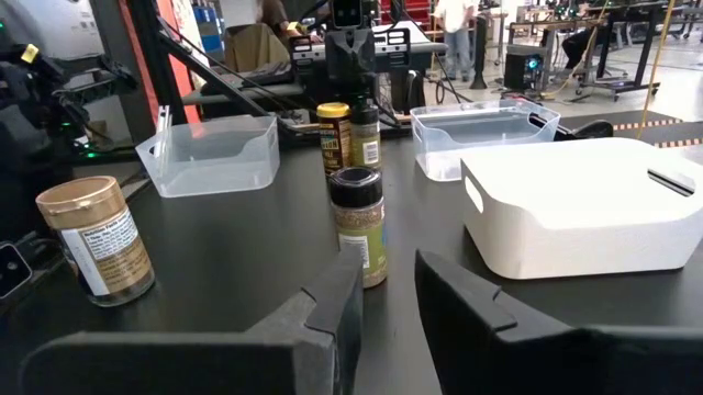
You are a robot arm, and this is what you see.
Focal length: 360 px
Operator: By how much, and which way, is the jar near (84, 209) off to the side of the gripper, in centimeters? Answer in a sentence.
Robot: Relative to the jaws, the side-to-side position of the jar near (84, 209) is 23.6 cm to the left.
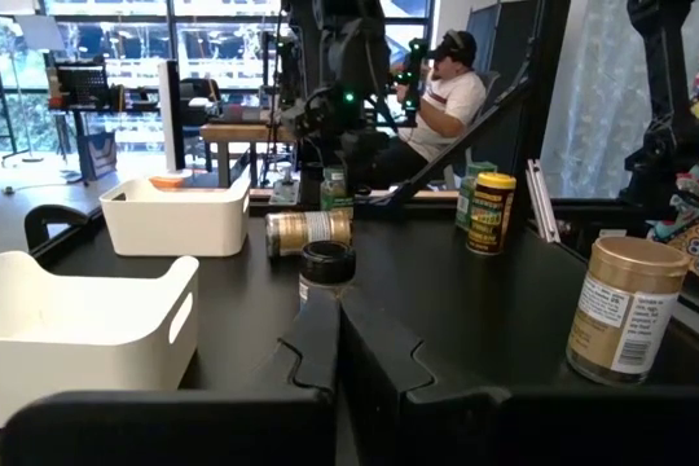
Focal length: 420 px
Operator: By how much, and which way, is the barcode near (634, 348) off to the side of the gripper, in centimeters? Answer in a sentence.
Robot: Relative to the jaws, the side-to-side position of the barcode near (634, 348) is 25.7 cm to the right.
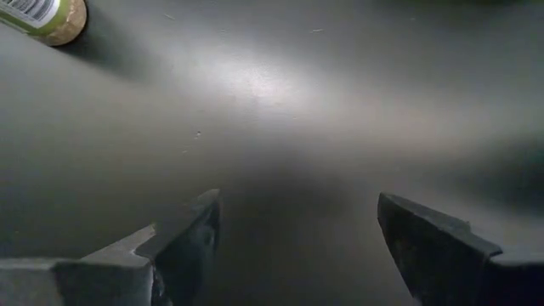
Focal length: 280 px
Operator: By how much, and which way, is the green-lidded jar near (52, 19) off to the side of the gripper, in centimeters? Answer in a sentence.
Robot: Relative to the jaws, the side-to-side position of the green-lidded jar near (52, 19) is 15.7 cm to the left.
